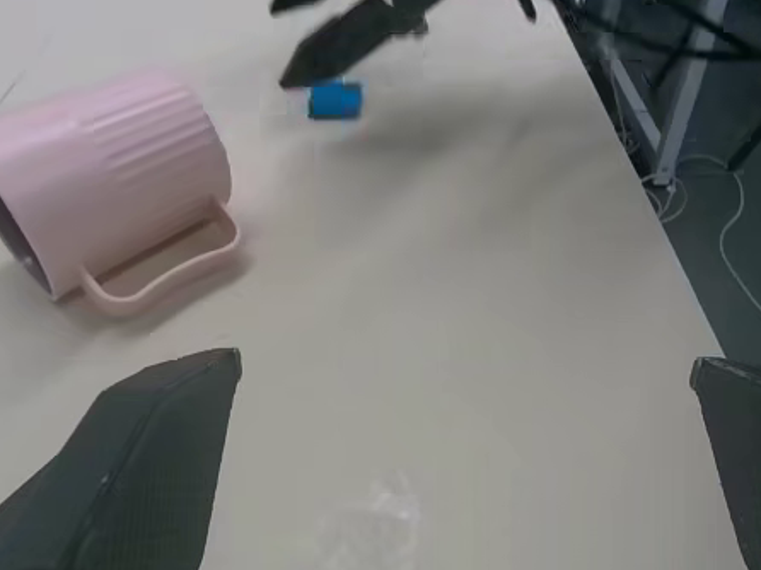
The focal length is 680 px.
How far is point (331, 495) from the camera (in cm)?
24.0
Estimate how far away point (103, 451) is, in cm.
6.7
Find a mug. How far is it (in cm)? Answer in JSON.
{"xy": [91, 178], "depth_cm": 28.2}
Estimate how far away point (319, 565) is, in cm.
22.2
